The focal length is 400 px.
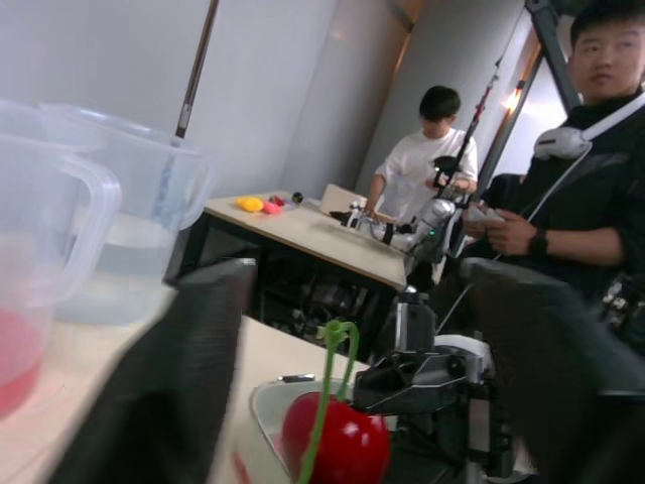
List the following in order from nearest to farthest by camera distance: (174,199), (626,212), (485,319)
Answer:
(485,319) → (174,199) → (626,212)

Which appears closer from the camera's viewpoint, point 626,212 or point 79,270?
point 79,270

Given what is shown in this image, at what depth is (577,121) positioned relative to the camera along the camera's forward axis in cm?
102.1

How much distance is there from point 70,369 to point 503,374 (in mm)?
489

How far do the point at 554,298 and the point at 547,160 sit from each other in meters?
1.117

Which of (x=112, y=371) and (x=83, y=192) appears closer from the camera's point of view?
(x=112, y=371)

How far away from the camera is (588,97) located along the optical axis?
3.324 ft

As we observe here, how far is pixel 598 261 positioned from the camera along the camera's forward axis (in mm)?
926

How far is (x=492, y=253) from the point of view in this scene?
3.400 ft

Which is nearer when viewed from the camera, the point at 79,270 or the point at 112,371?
the point at 112,371

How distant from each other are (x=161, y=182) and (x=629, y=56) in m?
1.095

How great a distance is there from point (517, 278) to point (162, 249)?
56.2 centimetres

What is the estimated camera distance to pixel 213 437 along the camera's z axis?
0.070 m

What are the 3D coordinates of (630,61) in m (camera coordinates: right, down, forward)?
(0.739, -0.437, 0.939)

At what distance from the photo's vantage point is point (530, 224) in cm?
101.3

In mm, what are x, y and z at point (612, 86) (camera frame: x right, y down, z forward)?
(718, -389, 968)

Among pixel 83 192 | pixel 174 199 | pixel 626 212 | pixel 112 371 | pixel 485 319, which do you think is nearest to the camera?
pixel 112 371

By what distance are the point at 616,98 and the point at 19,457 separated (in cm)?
130.0

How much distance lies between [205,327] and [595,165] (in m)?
1.130

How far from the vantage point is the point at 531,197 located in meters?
1.034

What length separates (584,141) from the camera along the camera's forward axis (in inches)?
37.79

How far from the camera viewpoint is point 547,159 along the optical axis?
102.2 centimetres

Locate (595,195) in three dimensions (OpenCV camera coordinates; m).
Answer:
(0.657, -0.116, 0.943)
